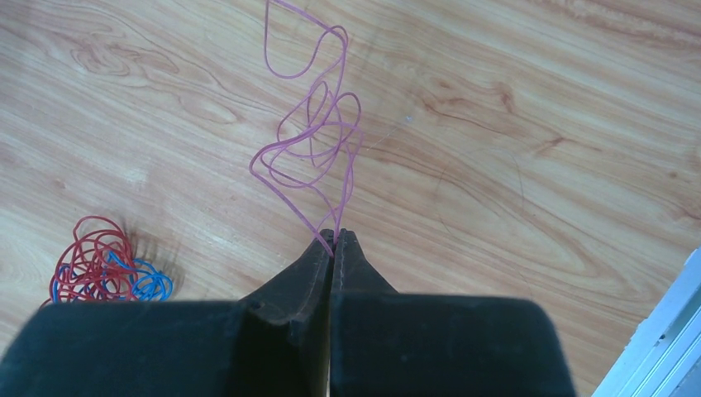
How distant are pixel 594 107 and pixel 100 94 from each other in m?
0.323

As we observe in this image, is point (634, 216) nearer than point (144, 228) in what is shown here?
Yes

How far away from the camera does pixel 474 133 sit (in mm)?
216

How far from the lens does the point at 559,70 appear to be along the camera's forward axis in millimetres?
202

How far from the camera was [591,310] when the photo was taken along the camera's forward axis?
225 millimetres

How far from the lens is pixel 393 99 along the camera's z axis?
0.220 meters

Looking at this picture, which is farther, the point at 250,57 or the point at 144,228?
the point at 144,228

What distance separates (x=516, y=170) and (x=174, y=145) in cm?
22.9

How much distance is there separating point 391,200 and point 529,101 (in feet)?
0.331

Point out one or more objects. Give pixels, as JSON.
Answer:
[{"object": "thin purple cable", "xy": [318, 128]}]

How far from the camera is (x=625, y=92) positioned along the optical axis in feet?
0.653

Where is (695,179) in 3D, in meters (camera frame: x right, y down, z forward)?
(0.200, -0.010, 0.202)

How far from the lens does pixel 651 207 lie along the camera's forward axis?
0.683 ft

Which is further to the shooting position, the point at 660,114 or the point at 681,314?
the point at 681,314

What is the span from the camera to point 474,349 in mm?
31

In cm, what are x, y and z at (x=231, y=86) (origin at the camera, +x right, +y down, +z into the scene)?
(-7.7, -7.3, 23.4)

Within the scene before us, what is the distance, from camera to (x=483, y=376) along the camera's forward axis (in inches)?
1.15

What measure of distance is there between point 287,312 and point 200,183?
208 mm
